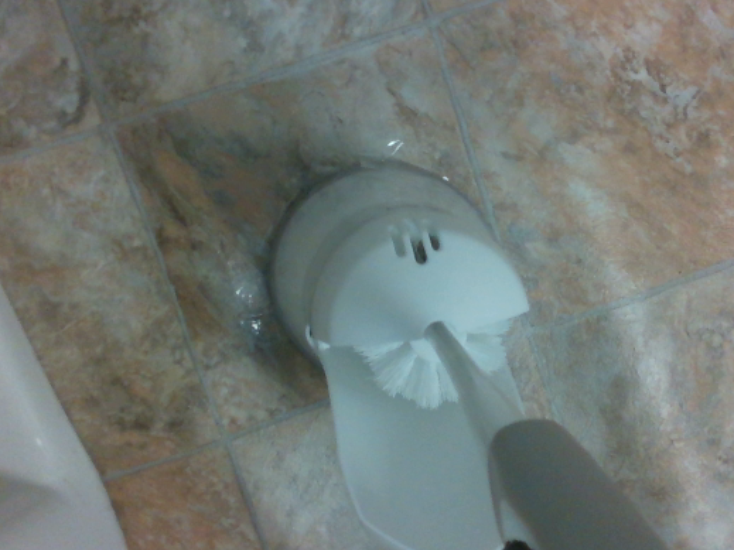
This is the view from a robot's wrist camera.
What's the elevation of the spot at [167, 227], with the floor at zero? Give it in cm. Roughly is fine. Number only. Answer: 0
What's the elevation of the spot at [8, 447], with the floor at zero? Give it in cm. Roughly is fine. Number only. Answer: 2
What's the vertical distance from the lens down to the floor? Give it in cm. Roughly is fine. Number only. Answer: 52
